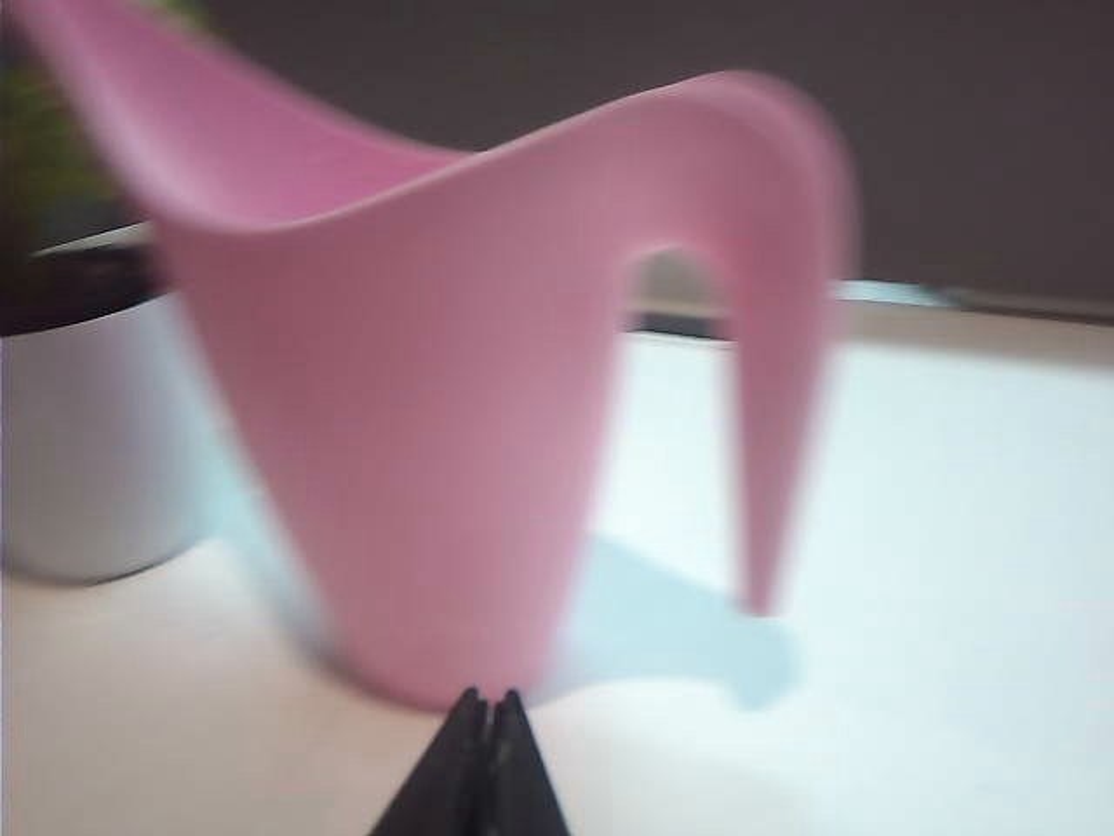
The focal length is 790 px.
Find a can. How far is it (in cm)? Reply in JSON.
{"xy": [437, 455], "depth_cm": 21.9}
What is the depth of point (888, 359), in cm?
58.1
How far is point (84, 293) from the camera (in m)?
0.331
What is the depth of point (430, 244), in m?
0.184
